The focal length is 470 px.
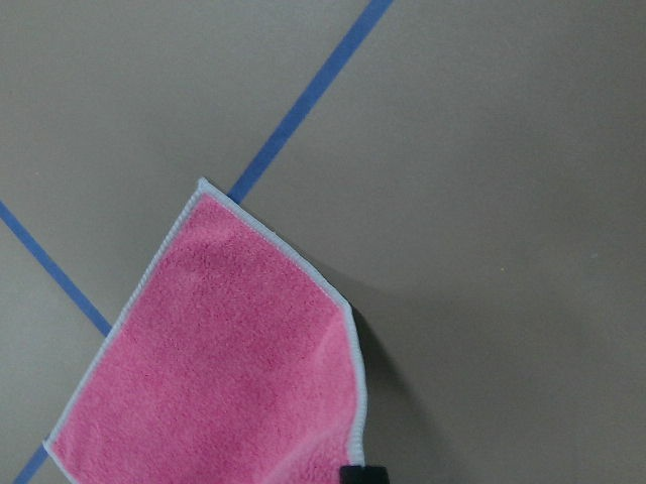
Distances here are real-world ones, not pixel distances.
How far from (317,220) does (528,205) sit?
0.113 meters

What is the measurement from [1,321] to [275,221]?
0.245 metres

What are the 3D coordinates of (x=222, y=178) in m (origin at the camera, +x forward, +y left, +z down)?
(0.288, 0.062, -0.038)

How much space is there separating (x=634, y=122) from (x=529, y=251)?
7.6cm

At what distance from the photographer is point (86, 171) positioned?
322 millimetres

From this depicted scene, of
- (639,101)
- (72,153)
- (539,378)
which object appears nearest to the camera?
(639,101)

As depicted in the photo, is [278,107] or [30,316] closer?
[278,107]

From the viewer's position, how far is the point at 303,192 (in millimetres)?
272

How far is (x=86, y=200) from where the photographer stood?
12.72 inches

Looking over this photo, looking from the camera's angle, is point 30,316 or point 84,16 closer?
point 84,16

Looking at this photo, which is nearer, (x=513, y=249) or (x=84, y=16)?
(x=513, y=249)

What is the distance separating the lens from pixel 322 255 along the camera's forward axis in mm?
271

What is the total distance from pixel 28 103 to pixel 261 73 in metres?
0.185

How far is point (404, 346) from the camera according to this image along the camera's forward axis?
260 millimetres

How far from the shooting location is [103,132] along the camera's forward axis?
0.314 m

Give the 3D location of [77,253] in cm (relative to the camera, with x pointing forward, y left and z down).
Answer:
(32.9, 17.4, 0.9)

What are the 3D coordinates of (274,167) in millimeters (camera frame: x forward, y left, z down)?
(276, 29, -43)

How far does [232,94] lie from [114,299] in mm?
163

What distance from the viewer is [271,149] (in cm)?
27.6

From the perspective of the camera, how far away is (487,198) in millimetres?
240

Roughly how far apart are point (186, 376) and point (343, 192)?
160 mm

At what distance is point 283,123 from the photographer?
27.3 centimetres

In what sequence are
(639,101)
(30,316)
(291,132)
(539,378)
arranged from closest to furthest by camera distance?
(639,101) → (539,378) → (291,132) → (30,316)
